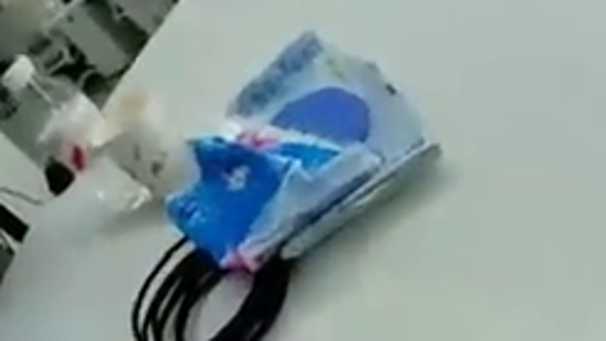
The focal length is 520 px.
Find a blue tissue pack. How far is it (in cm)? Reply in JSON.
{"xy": [325, 134], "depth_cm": 35.5}
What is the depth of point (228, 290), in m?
0.32
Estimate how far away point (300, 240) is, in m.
0.28
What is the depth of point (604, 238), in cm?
20.0
